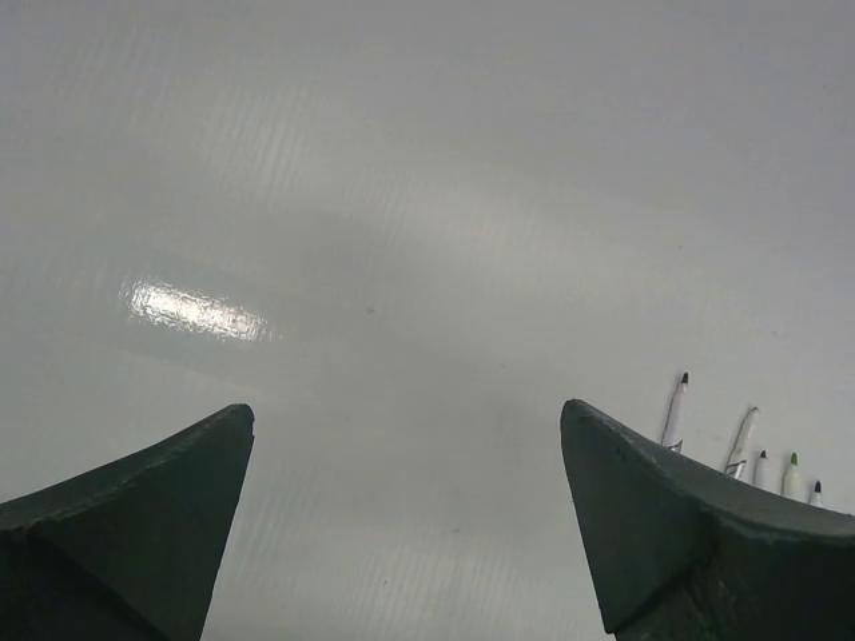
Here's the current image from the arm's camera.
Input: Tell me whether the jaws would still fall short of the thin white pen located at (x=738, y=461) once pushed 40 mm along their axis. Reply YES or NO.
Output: YES
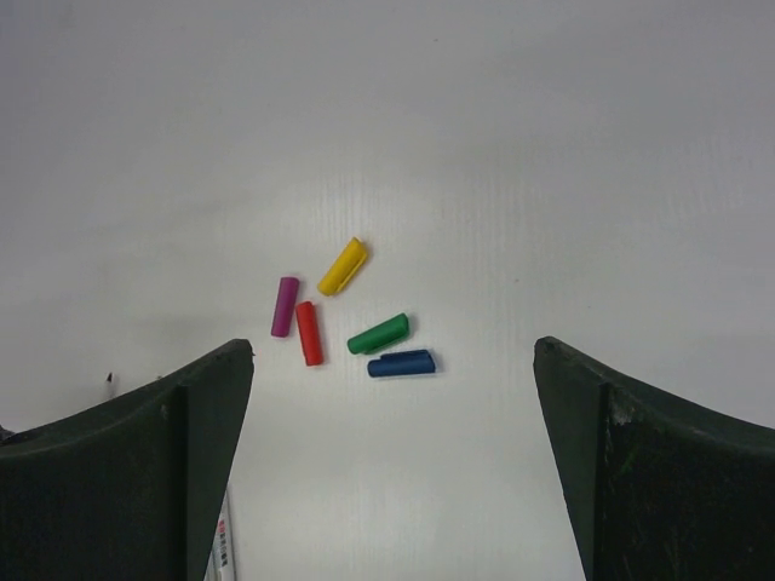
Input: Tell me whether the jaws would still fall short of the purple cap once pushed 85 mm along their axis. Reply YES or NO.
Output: YES
